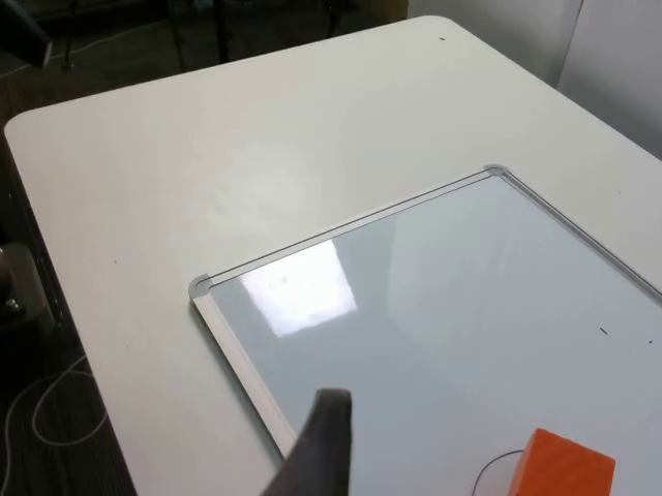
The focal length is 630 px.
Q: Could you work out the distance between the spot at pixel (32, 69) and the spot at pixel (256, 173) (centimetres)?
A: 189.7
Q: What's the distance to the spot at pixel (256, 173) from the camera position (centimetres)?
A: 73.1
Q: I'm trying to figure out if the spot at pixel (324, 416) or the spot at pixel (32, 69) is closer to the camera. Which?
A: spot at pixel (324, 416)
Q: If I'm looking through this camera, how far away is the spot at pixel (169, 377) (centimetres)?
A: 53.4
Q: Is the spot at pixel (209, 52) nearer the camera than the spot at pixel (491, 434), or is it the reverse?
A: spot at pixel (491, 434)
